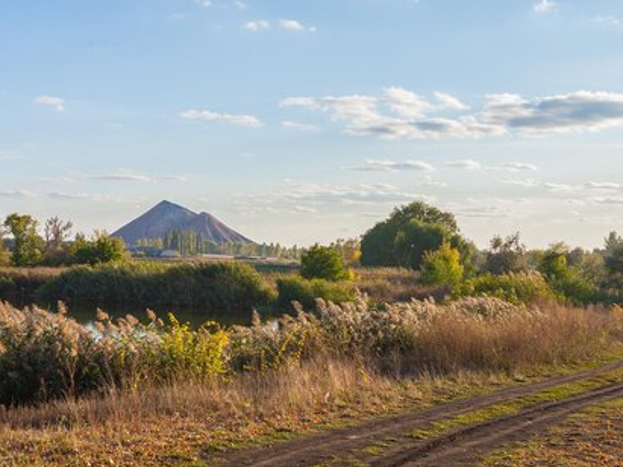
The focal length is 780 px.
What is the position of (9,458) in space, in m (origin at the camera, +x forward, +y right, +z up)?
(8.56, -3.39, -2.53)

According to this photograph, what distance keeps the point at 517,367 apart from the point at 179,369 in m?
8.56

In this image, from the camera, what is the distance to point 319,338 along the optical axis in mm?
17945

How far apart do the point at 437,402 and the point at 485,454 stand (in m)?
3.90

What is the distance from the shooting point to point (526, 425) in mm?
12017

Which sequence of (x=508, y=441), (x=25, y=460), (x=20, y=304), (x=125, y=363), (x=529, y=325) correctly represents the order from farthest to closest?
(x=20, y=304)
(x=529, y=325)
(x=125, y=363)
(x=508, y=441)
(x=25, y=460)

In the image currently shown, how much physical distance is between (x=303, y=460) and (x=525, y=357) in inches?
447

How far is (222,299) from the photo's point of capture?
188 ft

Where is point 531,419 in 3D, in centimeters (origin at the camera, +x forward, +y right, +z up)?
(1253, 356, -301)

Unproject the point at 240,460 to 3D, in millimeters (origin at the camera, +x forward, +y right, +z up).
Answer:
(9427, -876, -2791)

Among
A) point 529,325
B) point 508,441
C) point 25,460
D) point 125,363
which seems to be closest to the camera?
point 25,460

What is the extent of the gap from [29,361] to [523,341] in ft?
40.3

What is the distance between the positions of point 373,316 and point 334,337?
5.07 feet

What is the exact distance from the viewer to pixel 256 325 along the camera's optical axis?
17243mm

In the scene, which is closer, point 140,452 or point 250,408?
point 140,452

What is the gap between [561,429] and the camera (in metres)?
11.7

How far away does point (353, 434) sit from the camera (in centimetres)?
1102

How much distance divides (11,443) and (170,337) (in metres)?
5.81

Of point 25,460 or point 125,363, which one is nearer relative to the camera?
point 25,460

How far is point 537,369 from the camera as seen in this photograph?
19103 millimetres

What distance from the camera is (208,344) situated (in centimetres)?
1521

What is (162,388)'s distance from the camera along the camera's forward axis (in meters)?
13.0

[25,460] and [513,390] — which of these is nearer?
[25,460]
